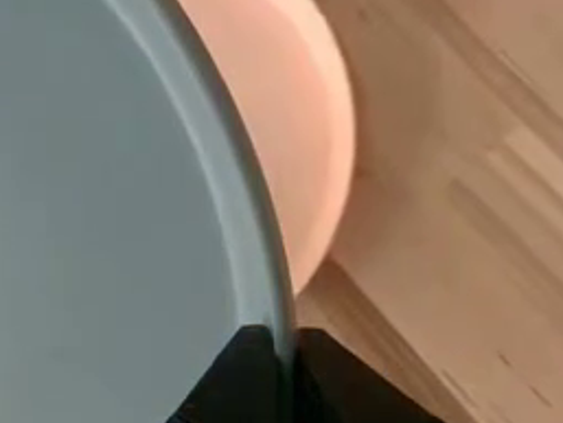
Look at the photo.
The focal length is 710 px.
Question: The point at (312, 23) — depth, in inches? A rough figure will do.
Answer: 11 inches.

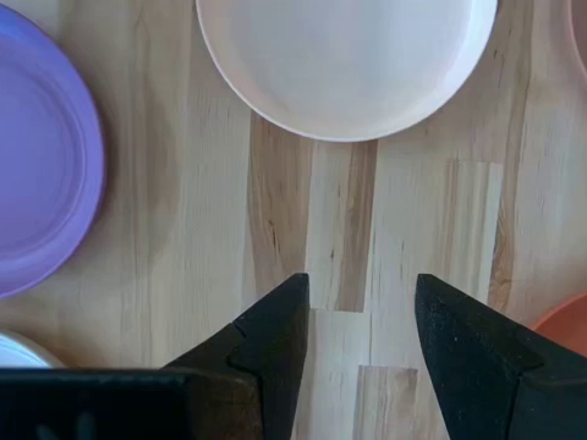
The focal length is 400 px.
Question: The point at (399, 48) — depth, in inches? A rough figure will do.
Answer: 10 inches.

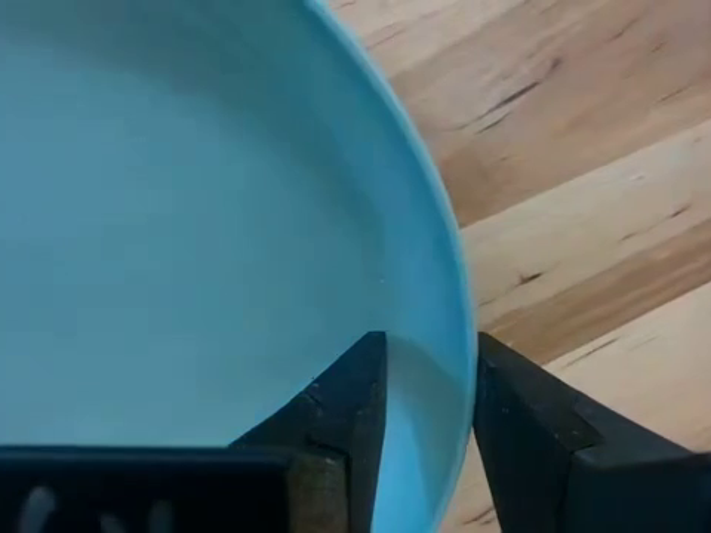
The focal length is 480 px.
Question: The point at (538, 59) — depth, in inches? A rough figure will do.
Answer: 4 inches.

